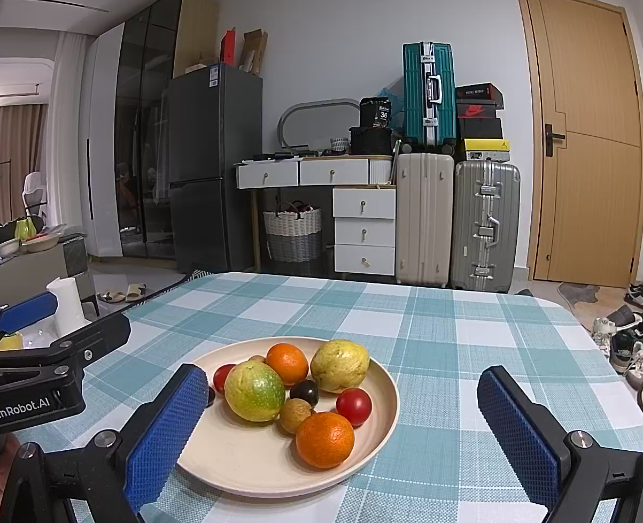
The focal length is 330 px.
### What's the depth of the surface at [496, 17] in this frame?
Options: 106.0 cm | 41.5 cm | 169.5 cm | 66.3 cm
169.5 cm

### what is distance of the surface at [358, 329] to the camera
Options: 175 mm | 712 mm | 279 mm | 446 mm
446 mm

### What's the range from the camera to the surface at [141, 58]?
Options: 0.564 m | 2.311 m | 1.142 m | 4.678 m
2.311 m

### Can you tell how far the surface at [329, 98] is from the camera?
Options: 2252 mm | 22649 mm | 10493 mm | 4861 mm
2252 mm

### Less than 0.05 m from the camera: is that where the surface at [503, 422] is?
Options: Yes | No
No

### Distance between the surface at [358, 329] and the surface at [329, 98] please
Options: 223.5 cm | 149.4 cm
223.5 cm

